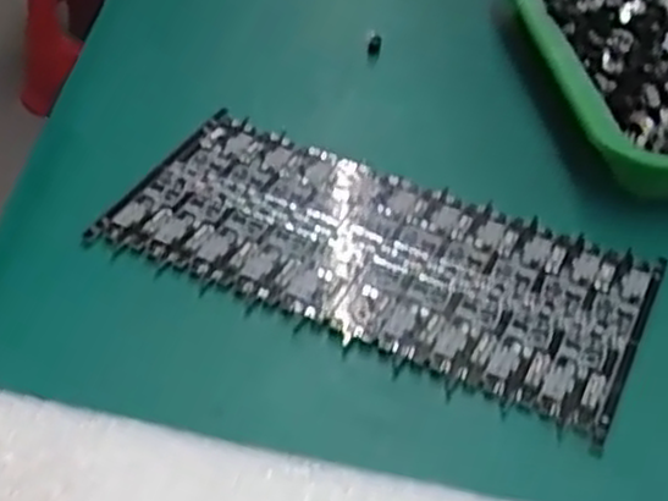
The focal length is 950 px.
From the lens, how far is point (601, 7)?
1.273ft

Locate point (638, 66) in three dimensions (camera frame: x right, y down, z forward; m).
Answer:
(0.120, -0.073, 0.375)

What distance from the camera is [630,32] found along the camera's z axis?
0.385m

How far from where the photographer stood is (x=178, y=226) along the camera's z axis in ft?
0.974

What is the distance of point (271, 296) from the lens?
0.279m

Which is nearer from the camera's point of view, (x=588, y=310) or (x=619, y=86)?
(x=588, y=310)

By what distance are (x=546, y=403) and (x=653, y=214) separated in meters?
0.115

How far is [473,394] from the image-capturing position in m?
0.258

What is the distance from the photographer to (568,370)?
26.4 cm

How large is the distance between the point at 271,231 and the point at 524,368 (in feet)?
0.293

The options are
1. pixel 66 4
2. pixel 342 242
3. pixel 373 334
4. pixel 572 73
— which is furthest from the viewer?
pixel 66 4

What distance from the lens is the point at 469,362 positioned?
263mm

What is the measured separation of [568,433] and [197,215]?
0.430 ft

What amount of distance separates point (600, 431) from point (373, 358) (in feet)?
0.209

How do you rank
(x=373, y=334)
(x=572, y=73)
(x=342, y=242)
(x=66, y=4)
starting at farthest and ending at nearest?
(x=66, y=4), (x=572, y=73), (x=342, y=242), (x=373, y=334)

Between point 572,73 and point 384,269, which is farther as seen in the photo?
point 572,73

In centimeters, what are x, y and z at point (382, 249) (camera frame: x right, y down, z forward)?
(1.5, 0.0, 29.6)

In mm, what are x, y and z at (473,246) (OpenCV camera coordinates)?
(44, -1, 301)

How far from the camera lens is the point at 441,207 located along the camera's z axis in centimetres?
31.2

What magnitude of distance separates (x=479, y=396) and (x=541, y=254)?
0.202ft

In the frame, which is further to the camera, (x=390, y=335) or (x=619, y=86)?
(x=619, y=86)

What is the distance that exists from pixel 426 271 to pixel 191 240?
0.073m

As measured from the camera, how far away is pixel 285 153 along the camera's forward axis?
32.9 centimetres
